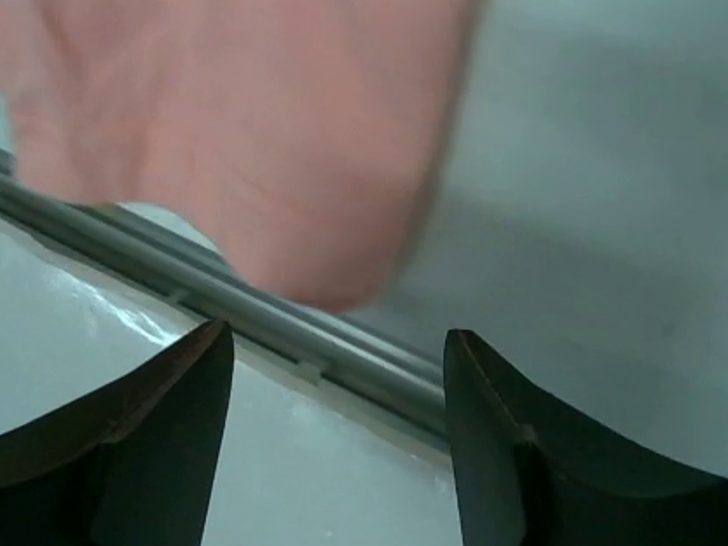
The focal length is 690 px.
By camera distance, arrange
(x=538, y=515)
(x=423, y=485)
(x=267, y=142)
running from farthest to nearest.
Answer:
(x=423, y=485), (x=267, y=142), (x=538, y=515)

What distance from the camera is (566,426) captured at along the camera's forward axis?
3.56 inches

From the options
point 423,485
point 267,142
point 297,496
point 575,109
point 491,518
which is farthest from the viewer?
point 297,496

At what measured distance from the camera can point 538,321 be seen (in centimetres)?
16.6

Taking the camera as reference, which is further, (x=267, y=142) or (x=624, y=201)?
(x=267, y=142)

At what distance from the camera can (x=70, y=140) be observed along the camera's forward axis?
18.6 cm

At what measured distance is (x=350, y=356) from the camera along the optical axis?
0.206 m

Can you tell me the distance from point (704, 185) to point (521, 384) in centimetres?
5.7

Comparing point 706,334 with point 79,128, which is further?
point 79,128

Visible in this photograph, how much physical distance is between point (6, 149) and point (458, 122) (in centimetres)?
16.7

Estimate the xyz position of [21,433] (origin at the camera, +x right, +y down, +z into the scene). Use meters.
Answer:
(-0.044, 0.021, 0.087)

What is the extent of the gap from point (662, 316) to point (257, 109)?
0.105 meters

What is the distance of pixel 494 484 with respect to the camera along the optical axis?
0.320 ft

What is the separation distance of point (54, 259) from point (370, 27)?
0.163 meters

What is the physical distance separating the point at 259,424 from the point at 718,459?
0.144m

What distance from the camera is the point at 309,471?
0.785 feet

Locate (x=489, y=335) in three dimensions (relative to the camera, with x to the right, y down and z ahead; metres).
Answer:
(0.032, 0.016, 0.175)

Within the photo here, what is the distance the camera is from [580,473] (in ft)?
0.232

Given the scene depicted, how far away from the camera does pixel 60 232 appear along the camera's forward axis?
246 mm

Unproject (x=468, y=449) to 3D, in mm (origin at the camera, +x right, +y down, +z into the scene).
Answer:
(18, 31, 120)

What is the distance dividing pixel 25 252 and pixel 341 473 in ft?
0.469

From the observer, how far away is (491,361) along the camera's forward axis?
0.120m

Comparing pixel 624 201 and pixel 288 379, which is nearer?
pixel 624 201
